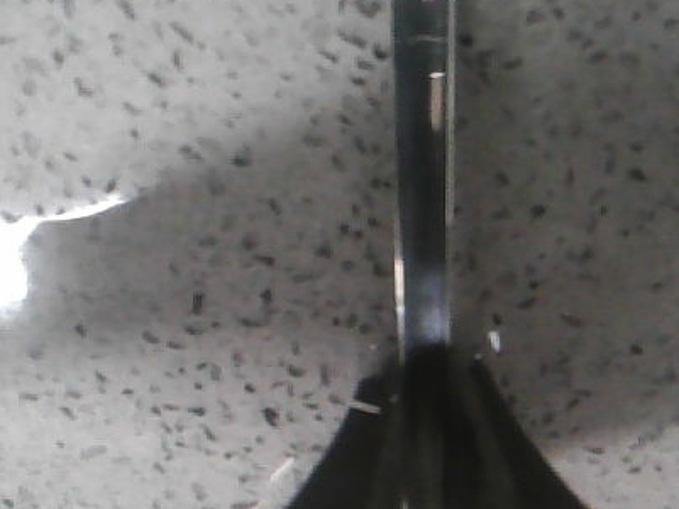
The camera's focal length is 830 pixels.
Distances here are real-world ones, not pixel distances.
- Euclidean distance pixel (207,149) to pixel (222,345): 2.9 centimeters.
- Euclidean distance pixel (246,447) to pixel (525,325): 4.6 centimeters.
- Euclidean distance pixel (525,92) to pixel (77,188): 6.1 centimeters.
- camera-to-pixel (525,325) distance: 12.1 centimeters.
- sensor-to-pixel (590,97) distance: 10.9 centimeters.
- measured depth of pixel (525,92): 10.9 centimeters.
